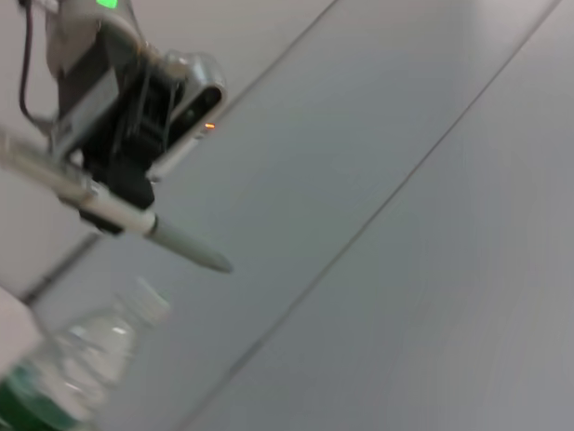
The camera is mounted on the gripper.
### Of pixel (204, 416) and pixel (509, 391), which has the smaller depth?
pixel (509, 391)

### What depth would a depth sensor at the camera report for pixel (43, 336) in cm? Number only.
82.9

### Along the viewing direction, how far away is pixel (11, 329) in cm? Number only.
74.4

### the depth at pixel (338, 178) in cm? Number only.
74.4

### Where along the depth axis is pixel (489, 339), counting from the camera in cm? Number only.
51.4

